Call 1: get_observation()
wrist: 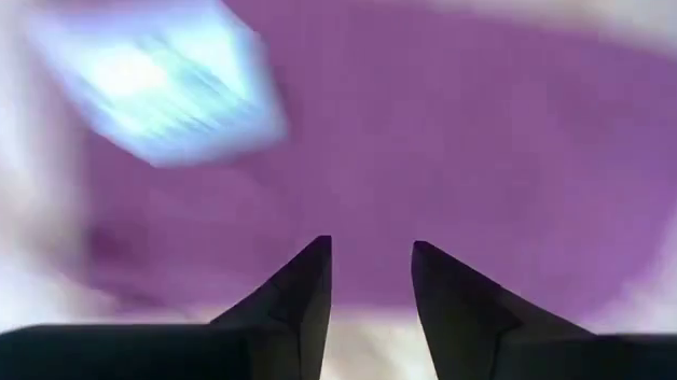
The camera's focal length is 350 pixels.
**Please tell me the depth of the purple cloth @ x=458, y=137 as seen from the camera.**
The depth is 132 mm.

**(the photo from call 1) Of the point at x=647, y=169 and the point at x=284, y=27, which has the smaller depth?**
The point at x=284, y=27, it seems.

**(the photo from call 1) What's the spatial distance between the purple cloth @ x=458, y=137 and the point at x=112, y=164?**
Around 129 mm.

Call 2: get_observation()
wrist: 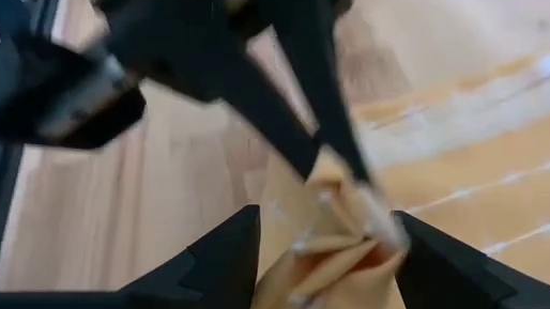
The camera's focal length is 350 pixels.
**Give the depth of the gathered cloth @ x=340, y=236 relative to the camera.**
Estimated at 90 mm.

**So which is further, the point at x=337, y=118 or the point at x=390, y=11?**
The farther one is the point at x=390, y=11.

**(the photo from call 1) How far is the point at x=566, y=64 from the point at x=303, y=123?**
Roughly 97 mm.

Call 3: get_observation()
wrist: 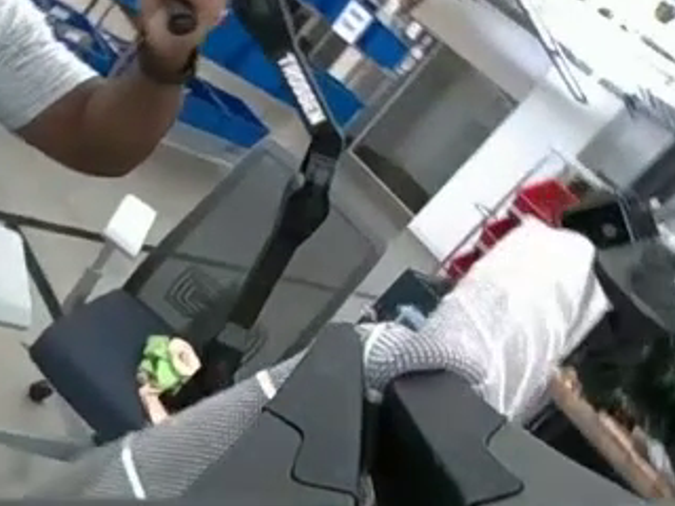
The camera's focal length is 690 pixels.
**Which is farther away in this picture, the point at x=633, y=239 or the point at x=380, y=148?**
The point at x=380, y=148 is more distant.

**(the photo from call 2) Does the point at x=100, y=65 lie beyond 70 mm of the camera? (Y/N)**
Y

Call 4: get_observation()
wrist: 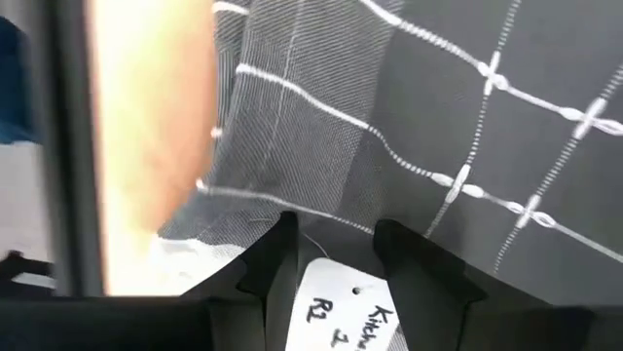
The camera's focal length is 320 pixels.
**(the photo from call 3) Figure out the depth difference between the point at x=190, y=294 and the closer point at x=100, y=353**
Roughly 297 mm.

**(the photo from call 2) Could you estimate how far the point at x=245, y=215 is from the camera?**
Close to 96 mm.

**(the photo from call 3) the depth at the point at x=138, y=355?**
The depth is 1652 mm.

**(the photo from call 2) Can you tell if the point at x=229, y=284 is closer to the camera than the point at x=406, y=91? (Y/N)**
Y

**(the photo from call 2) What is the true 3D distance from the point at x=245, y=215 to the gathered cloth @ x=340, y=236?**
Approximately 27 mm.

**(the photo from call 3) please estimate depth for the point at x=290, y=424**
The depth is 72 mm.

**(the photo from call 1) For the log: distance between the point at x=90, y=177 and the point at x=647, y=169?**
Roughly 221 mm.

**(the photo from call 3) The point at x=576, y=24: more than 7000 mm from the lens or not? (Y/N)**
N

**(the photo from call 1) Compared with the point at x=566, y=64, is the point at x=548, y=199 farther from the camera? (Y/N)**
Y

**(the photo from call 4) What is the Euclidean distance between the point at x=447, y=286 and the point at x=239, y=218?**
66 mm

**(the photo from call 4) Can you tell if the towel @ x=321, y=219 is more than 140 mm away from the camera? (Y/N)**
N

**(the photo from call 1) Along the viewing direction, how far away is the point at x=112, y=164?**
127 mm or so.

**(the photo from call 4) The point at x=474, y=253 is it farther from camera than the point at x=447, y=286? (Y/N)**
Y

